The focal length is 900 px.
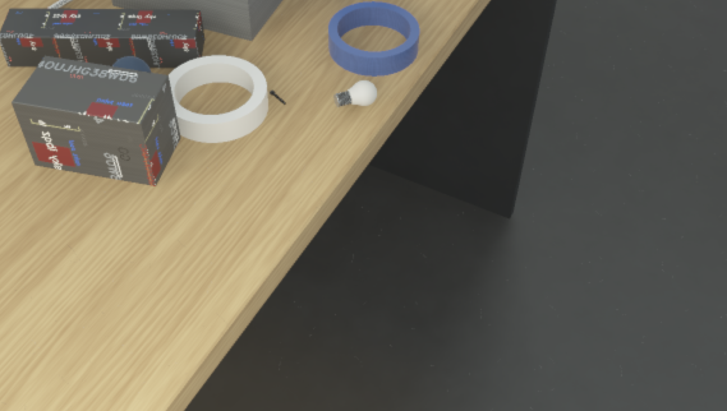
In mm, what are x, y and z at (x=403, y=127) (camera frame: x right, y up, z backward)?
(73, 145, -1669)

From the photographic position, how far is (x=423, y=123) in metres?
1.637

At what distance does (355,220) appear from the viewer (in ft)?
5.546

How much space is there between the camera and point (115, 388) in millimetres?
673

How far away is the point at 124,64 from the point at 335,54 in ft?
0.684

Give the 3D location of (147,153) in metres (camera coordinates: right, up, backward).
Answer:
(-0.186, 0.044, -0.781)

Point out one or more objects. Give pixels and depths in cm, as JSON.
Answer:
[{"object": "box", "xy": [101, 36], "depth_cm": 89.6}]

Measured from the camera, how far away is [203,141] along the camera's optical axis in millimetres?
850

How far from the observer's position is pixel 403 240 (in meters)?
1.658

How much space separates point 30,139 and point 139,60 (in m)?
0.135

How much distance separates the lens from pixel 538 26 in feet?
4.515

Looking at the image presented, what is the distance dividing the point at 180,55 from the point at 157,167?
15.5cm

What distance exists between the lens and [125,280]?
742 millimetres

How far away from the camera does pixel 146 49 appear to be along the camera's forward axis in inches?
35.63
